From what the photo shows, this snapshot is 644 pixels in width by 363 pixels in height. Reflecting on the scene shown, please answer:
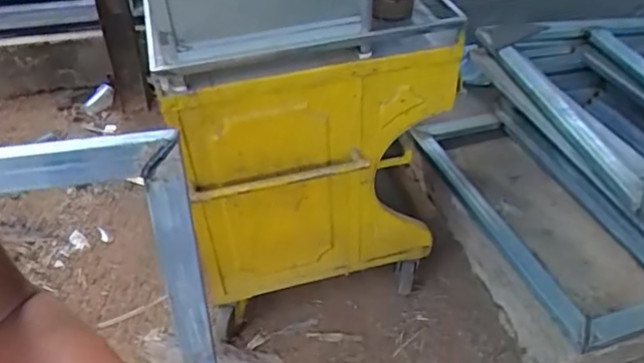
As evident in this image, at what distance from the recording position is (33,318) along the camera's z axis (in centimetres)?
30.4

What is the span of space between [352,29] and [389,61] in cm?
11.1

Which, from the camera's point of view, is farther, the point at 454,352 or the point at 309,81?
the point at 454,352

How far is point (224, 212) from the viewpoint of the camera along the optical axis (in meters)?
1.278

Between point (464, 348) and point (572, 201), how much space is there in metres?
0.560

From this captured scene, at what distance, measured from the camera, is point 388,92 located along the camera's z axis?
3.929 ft

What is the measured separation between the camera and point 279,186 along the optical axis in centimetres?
121.6

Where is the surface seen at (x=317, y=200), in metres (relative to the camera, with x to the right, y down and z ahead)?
(-0.011, 0.044, 1.316)

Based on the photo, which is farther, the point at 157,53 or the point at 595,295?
the point at 595,295

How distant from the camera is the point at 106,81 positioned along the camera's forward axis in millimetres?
2293

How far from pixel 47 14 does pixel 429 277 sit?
178.9cm

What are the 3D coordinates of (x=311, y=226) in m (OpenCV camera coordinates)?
(-0.026, 0.111, 1.390)

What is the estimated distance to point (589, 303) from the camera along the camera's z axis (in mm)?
1420

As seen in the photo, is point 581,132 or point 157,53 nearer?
point 157,53

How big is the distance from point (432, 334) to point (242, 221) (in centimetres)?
65.9

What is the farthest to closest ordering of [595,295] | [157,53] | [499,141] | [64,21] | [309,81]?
[64,21] > [499,141] > [595,295] > [309,81] > [157,53]

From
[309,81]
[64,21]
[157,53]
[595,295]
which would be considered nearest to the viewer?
[157,53]

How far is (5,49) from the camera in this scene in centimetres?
224.2

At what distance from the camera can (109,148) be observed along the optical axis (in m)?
0.795

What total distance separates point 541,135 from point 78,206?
5.199ft

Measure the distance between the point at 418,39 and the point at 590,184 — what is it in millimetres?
817

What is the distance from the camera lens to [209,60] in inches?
40.39

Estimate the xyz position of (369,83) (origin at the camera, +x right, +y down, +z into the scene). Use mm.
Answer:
(99, -204, 1171)
